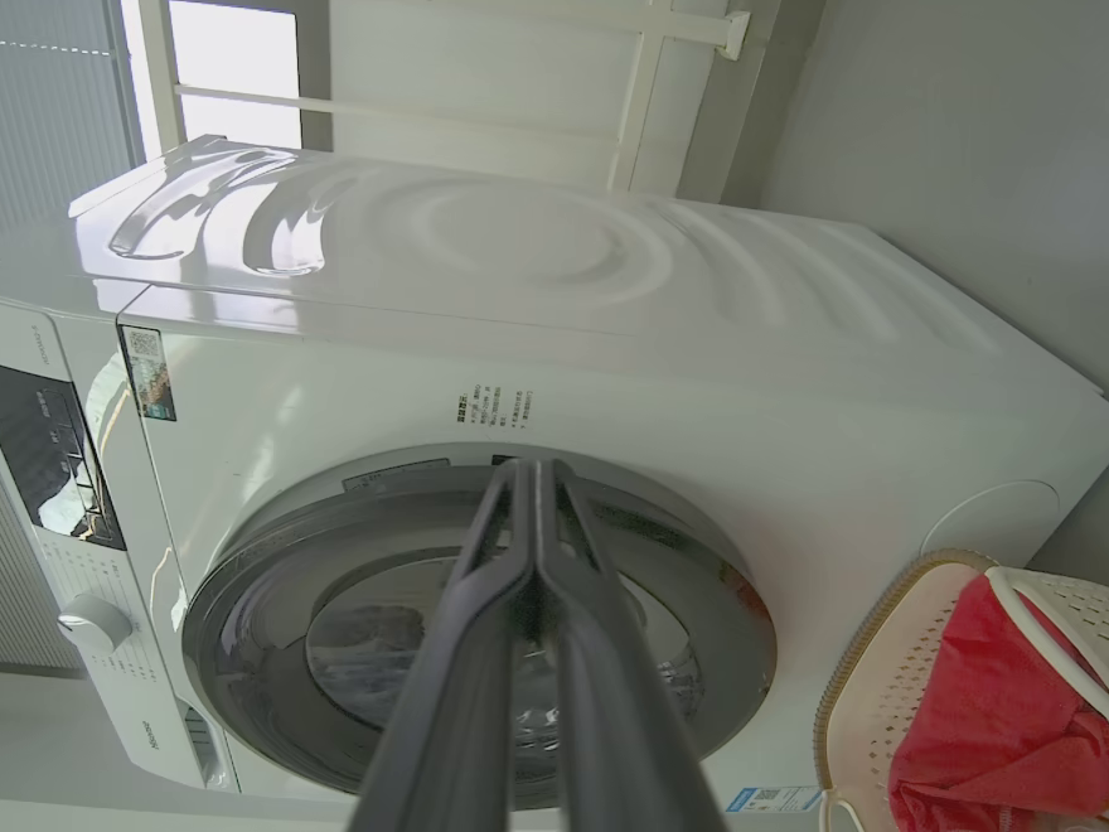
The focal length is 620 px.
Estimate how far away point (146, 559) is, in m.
0.492
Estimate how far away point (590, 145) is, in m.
1.161
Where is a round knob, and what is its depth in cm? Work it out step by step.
Pixel: (92, 622)
Opposite edges: (70, 601), (116, 647)
Size in pixels = sqrt((116 - 70)^2 + (647 - 601)^2) = 65 px
True size: about 5.7 cm
Distance = focal length * true size / size in pixels = 620 * 5.7 / 65 = 54.4 cm
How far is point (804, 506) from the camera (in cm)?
43.8
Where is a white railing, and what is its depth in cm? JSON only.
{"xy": [658, 29], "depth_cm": 100.9}
